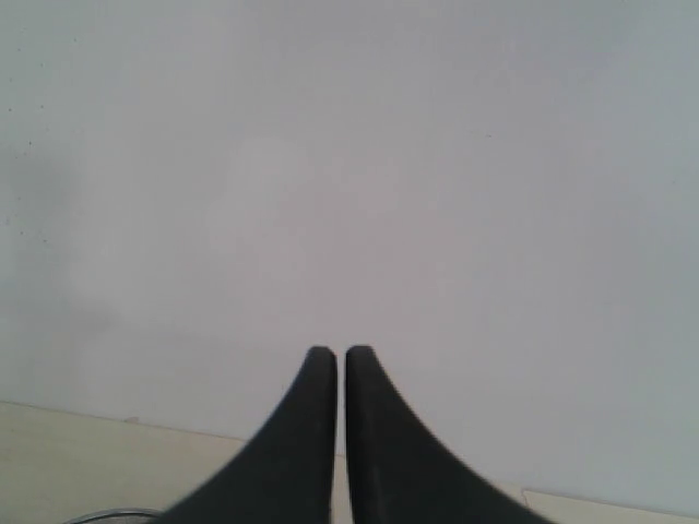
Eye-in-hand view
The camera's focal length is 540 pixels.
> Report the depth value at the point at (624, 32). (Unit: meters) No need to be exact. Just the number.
0.61
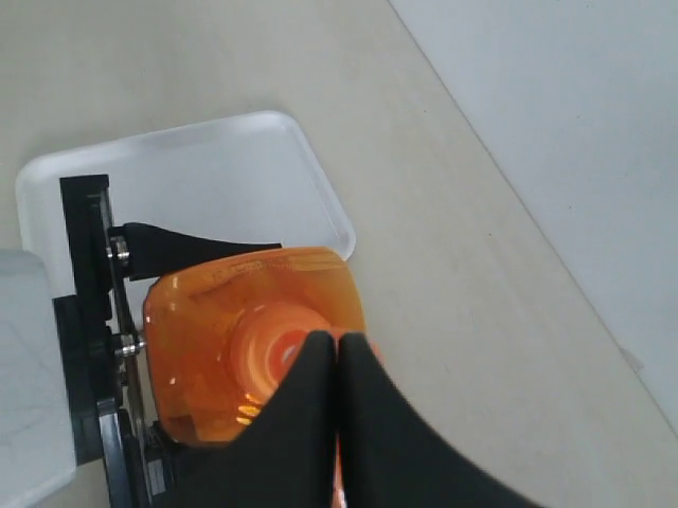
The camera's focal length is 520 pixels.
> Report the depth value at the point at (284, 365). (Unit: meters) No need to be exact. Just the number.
0.16
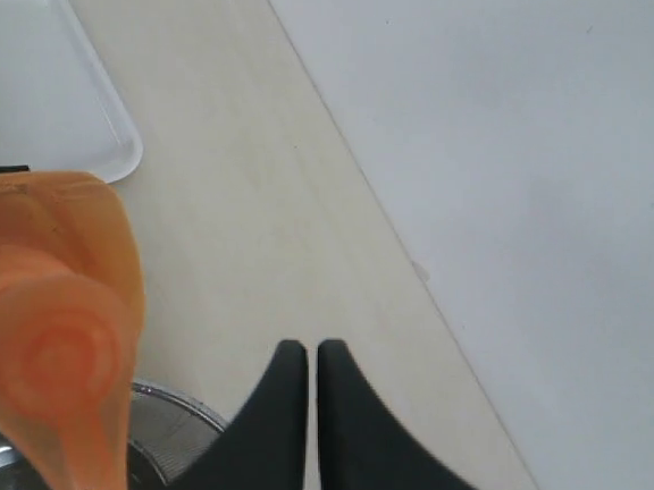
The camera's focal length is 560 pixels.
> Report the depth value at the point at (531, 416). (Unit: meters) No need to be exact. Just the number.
0.45
